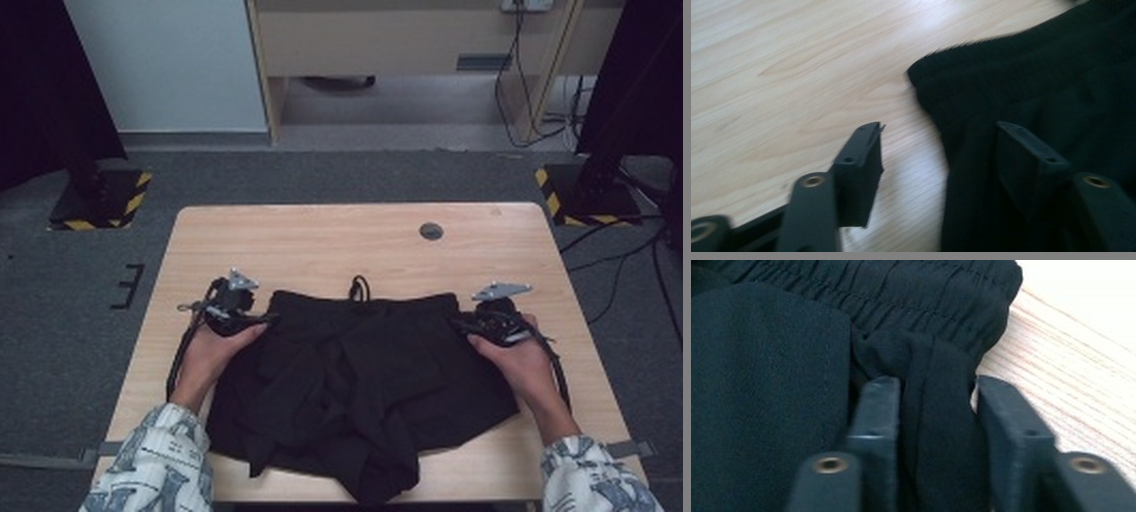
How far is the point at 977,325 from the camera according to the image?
0.120 meters

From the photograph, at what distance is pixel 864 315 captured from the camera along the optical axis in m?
0.130

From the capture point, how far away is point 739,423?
93 mm

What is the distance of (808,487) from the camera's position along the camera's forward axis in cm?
6.2

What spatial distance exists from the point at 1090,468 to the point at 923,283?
0.084 meters

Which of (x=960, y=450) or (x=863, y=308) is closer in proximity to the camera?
(x=960, y=450)

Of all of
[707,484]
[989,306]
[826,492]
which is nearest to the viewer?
[826,492]

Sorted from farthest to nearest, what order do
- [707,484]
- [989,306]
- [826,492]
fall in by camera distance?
1. [989,306]
2. [707,484]
3. [826,492]

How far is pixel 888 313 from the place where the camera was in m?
0.129

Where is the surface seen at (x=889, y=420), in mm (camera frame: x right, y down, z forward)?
(-5, 7, 80)

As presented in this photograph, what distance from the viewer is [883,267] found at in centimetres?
13.5

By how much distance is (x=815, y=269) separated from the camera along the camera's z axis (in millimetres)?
144

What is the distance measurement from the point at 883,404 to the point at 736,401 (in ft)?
0.132

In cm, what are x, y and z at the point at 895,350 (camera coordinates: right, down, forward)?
(-0.6, -1.1, 11.3)

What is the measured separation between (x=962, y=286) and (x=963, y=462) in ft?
0.203

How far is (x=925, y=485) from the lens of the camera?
0.086m

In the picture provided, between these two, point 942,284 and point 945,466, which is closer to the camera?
point 945,466

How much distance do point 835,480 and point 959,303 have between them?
0.258 feet

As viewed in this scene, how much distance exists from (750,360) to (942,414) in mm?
58

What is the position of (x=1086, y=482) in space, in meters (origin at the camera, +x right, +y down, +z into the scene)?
(0.029, 0.016, 0.063)

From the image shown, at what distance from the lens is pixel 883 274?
134 mm

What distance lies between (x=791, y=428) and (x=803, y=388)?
0.013 metres

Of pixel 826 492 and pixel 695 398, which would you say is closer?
pixel 826 492
